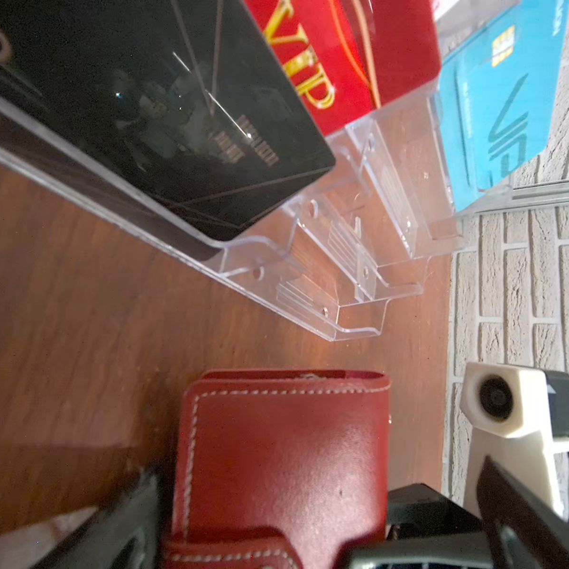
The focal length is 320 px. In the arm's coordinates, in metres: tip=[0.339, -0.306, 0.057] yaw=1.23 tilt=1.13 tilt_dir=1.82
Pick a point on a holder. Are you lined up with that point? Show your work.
Holder: at (284, 444)
Spot straight below the gripper: (300, 476)
Gap right in the picture ≈ -0.003 m
Gap up in the picture ≈ 0.009 m
Picture right, in the arm's axes = (cos(yaw), sin(yaw)) = (cos(1.23), sin(1.23)) = (0.334, 0.942)
Picture up, in the arm's axes = (-sin(yaw), cos(yaw)) = (-0.942, 0.334)
Move = gap right × picture right + gap up × picture up = -0.003 × (0.334, 0.942) + 0.009 × (-0.942, 0.334) = (-0.009, 0.000) m
New position = tip + move = (0.339, -0.306) + (-0.009, 0.000) = (0.330, -0.306) m
Distance to move = √((-0.009)² + 0.000²) = 0.009 m
Lined up (within 0.02 m)? 0.009 < 0.02, so yes
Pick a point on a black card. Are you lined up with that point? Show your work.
Black card: at (151, 113)
Spot straight below the gripper: (300, 476)
Gap right in the picture ≈ -0.045 m
Gap up in the picture ≈ 0.086 m
Picture right, in the arm's axes = (cos(yaw), sin(yaw)) = (cos(1.23), sin(1.23)) = (0.334, 0.942)
Picture up, in the arm's axes = (-sin(yaw), cos(yaw)) = (-0.942, 0.334)
Move = gap right × picture right + gap up × picture up = -0.045 × (0.334, 0.942) + 0.086 × (-0.942, 0.334) = (-0.096, -0.014) m
New position = tip + move = (0.339, -0.306) + (-0.096, -0.014) = (0.243, -0.320) m
Distance to move = √((-0.096)² + (-0.014)²) = 0.097 m
Lined up (within 0.02 m)? 0.097 ≥ 0.02, so no
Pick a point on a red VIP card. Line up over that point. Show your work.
Red VIP card: at (333, 53)
Spot straight below the gripper: (300, 476)
Gap right in the picture ≈ -0.014 m (measured parallel to the ground, though from here the point appears right of the landing spot)
Gap up in the picture ≈ 0.109 m
Picture right, in the arm's axes = (cos(yaw), sin(yaw)) = (cos(1.23), sin(1.23)) = (0.334, 0.942)
Picture up, in the arm's axes = (-sin(yaw), cos(yaw)) = (-0.942, 0.334)
Move = gap right × picture right + gap up × picture up = -0.014 × (0.334, 0.942) + 0.109 × (-0.942, 0.334) = (-0.107, 0.023) m
New position = tip + move = (0.339, -0.306) + (-0.107, 0.023) = (0.232, -0.283) m
Distance to move = √((-0.107)² + 0.023²) = 0.109 m
Lined up before moving (within 0.02 m)? 0.109 ≥ 0.02, so no
